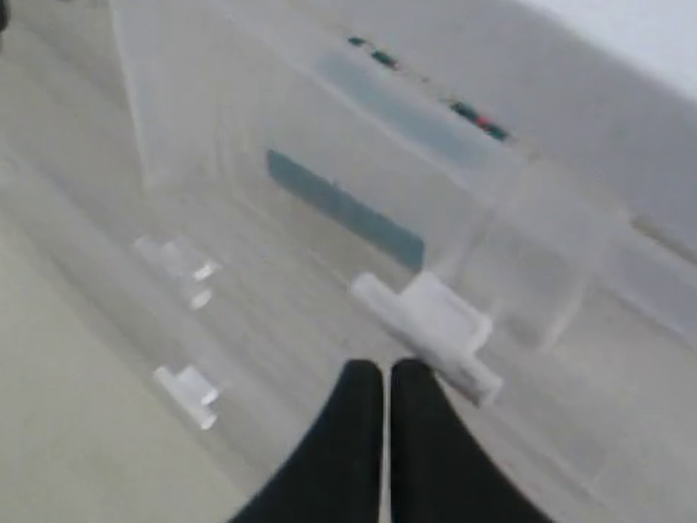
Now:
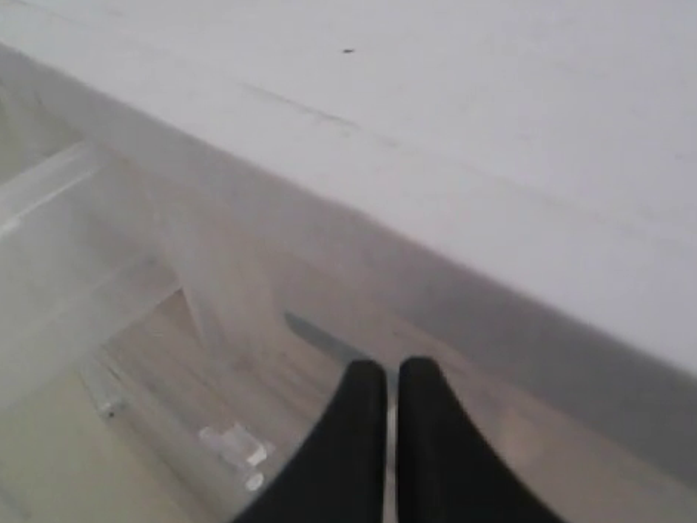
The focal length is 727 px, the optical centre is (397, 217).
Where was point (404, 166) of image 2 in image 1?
out of view
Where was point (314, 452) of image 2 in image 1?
on the gripper
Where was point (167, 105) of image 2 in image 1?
out of view
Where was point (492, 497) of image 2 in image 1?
on the gripper
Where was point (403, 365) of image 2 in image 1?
on the gripper
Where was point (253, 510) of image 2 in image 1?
on the gripper
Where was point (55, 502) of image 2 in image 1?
out of view
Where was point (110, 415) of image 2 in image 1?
out of view
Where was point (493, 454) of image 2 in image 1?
on the gripper
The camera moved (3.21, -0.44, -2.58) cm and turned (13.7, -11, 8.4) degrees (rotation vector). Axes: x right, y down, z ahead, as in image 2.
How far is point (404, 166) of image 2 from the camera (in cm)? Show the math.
Match in image 1: out of view, so can't triangulate
Depth ≈ 11.1 cm
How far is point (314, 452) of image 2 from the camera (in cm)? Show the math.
Match in image 1: it moves with the camera, so can't triangulate
Depth ≈ 8.6 cm
